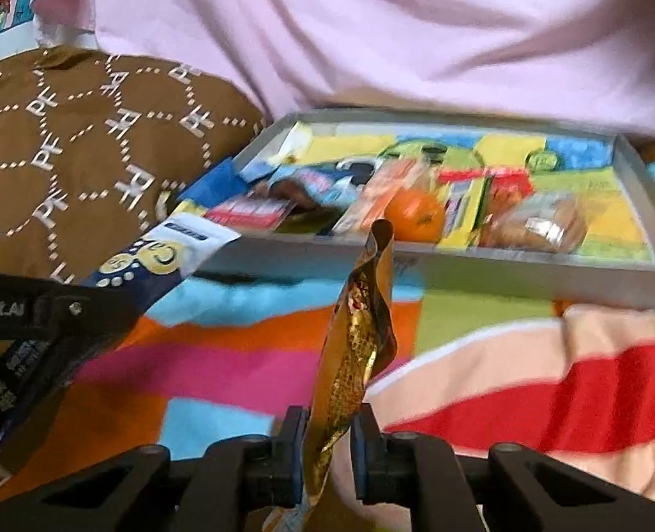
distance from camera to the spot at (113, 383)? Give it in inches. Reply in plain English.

From the look of it, the spot at (113, 383) is 10 inches from the camera.

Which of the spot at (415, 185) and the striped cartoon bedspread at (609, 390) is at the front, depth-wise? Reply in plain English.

For the spot at (415, 185) versus the striped cartoon bedspread at (609, 390), closer to the camera is the striped cartoon bedspread at (609, 390).

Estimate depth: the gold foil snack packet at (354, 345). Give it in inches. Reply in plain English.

The distance between the camera and the gold foil snack packet at (354, 345) comes out to 5 inches.

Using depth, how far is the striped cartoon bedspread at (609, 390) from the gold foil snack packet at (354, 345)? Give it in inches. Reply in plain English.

The real-world distance between the striped cartoon bedspread at (609, 390) and the gold foil snack packet at (354, 345) is approximately 6 inches.

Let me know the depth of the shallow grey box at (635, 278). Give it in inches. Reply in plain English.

Along the camera's viewing axis, the shallow grey box at (635, 278) is 9 inches out.

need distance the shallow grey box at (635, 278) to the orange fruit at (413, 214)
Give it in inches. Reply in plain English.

Measured point to point, the shallow grey box at (635, 278) and the orange fruit at (413, 214) are 5 inches apart.

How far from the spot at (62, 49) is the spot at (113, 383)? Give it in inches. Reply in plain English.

The distance from the spot at (113, 383) to the spot at (62, 49) is 15 inches.

